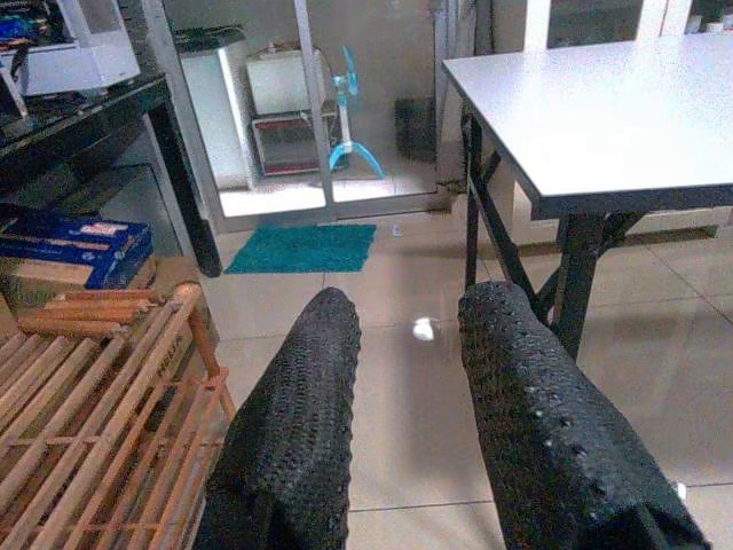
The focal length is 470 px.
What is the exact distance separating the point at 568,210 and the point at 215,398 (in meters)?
0.653

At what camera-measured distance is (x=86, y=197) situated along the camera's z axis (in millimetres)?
1211

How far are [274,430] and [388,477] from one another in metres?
0.947

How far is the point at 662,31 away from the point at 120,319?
1.437 metres

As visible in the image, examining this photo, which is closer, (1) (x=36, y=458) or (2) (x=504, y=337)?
(2) (x=504, y=337)

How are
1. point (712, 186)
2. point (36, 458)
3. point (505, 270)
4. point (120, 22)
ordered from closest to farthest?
point (712, 186), point (36, 458), point (505, 270), point (120, 22)

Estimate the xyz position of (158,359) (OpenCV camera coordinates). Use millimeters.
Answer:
(-286, 119, 632)

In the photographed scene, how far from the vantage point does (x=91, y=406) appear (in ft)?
1.959

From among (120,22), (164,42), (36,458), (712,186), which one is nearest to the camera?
(712,186)

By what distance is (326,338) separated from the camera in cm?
7.6

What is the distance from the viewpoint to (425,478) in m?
0.915

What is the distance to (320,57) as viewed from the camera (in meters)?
1.571

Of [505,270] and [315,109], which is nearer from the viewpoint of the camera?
[505,270]

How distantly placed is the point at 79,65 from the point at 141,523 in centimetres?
92.7

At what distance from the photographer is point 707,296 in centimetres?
127.1

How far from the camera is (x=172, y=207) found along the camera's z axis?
1.506m

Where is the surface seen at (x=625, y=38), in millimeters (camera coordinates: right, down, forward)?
(683, -619, 1230)

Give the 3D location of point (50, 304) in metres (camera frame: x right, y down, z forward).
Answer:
(-0.499, 0.052, 0.729)

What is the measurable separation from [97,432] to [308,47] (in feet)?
4.485

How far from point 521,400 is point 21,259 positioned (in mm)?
1015

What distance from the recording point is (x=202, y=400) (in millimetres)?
804

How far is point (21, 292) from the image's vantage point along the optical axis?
82.9cm
